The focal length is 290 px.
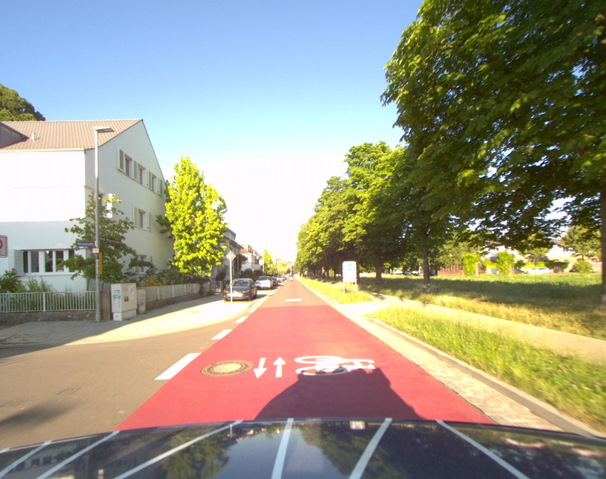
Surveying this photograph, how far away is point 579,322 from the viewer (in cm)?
757

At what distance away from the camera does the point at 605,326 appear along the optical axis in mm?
6986

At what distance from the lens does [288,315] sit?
39.6 ft

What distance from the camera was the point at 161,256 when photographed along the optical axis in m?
20.8

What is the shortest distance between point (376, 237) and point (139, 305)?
19.5 metres

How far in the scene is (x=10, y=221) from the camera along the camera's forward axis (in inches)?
512

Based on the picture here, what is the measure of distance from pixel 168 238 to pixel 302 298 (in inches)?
423

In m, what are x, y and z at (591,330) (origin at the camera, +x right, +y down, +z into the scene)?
(6.67, 2.14, 6.84)

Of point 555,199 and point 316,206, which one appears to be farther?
point 316,206

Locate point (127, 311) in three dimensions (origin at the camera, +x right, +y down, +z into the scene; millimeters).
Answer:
(-6891, 2836, 10775)

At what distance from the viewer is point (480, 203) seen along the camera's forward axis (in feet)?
40.9

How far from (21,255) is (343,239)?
23682 mm

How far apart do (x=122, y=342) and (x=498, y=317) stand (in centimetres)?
1166

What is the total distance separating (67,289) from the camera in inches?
500

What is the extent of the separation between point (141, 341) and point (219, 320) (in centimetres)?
360

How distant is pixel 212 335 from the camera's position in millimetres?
8447

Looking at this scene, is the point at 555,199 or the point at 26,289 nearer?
the point at 555,199

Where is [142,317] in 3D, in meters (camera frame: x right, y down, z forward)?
(-6.90, 3.35, 11.79)

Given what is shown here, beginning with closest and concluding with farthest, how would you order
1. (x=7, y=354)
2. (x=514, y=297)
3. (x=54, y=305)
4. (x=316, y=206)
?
(x=7, y=354) < (x=54, y=305) < (x=514, y=297) < (x=316, y=206)

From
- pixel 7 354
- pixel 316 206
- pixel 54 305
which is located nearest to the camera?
pixel 7 354

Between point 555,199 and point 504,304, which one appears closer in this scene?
point 555,199

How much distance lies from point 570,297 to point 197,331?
54.3 feet

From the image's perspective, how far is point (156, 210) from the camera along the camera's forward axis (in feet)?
67.7
